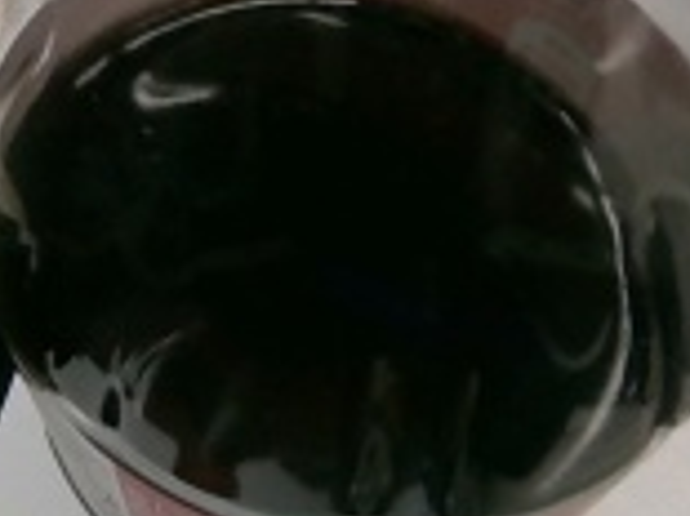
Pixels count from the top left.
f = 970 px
Prompt: Estimate the camera's range to the point at (304, 344). Use mm.
Response: 70

Prompt: please estimate depth for the small cola bottle located at (322, 260)
Use mm.
Response: 68

Prompt: What's the distance to the point at (233, 28) from the camera position, in mm?
Response: 65

